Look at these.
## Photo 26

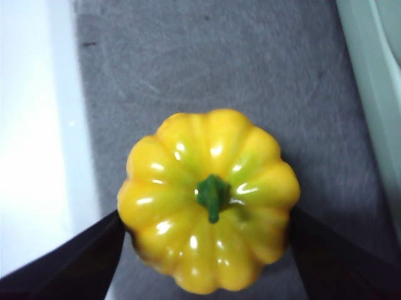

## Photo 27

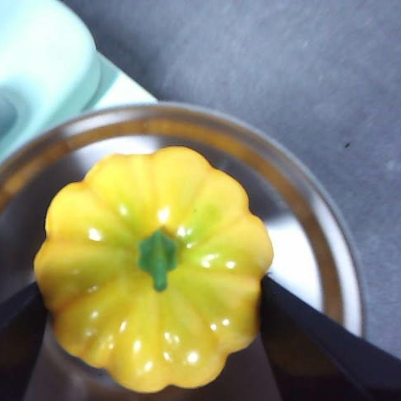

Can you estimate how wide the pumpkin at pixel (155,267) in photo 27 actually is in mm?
66mm

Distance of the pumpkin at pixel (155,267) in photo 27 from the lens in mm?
98mm

